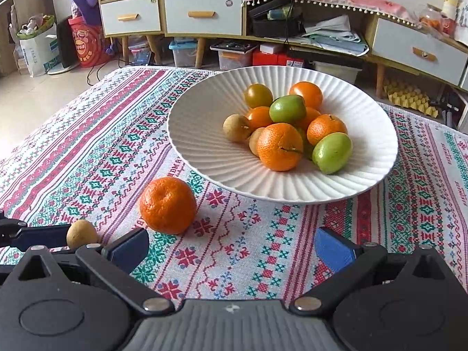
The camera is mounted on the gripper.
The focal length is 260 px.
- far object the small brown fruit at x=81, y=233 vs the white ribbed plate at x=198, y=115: white ribbed plate
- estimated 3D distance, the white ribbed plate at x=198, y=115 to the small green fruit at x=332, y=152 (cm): 13.1
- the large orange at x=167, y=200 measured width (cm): 4.0
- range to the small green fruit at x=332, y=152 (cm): 17.9
